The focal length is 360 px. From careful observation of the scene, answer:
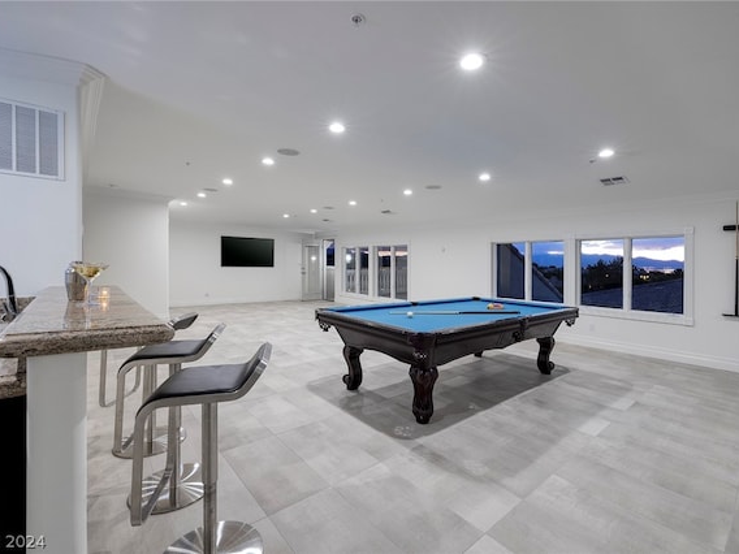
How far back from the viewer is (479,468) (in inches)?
88.0

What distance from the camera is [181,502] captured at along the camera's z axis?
1.94 metres

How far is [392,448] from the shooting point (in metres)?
2.50

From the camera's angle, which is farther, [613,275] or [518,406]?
[613,275]

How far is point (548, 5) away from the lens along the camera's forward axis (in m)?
1.57

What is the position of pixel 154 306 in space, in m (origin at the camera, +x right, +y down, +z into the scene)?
(-4.08, 0.56, 6.96)

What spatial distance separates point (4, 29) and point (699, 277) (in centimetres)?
721

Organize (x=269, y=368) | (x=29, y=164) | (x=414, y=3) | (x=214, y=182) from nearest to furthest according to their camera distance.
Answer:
(x=414, y=3)
(x=29, y=164)
(x=269, y=368)
(x=214, y=182)

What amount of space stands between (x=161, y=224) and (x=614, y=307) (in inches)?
320

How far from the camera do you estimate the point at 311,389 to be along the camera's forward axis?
144 inches

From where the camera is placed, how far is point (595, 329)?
575cm

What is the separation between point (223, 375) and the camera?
1.44 metres

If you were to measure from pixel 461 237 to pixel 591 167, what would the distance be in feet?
13.8

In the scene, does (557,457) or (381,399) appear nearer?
(557,457)

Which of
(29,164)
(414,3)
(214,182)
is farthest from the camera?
(214,182)

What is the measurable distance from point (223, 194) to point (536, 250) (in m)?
5.84

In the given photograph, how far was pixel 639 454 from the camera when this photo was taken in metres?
2.40

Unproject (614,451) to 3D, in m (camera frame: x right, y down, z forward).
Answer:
(1.71, 1.22, 2.43)

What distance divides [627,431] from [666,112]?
240 centimetres

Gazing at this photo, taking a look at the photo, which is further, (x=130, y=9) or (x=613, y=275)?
(x=613, y=275)

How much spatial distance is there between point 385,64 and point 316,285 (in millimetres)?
10684

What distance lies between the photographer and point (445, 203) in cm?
626

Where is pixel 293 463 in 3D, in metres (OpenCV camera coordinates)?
(-0.48, 1.20, 2.32)
